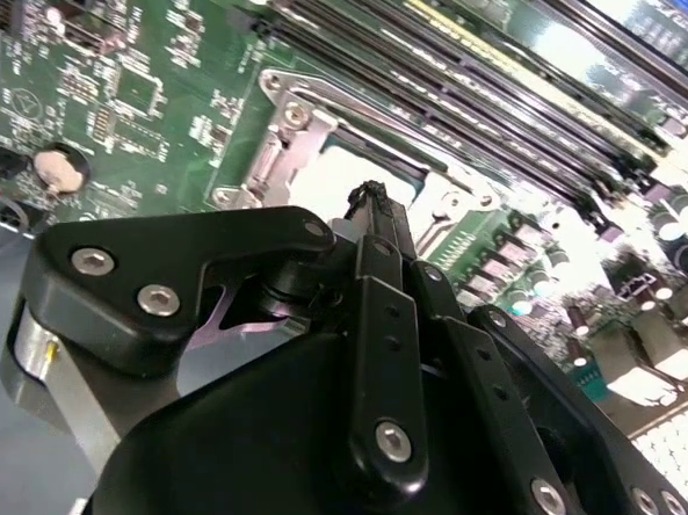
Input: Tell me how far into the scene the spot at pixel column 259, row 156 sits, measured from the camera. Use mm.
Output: Depth: 180 millimeters.
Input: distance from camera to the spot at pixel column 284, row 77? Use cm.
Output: About 16.4 centimeters from the camera.
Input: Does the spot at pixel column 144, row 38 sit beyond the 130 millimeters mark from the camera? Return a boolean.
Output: True
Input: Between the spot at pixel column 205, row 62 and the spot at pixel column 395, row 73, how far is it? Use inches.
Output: About 2.7 inches.
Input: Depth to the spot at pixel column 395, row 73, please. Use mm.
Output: 157 millimeters.
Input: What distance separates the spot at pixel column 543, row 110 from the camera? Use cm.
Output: 16.0 centimeters.
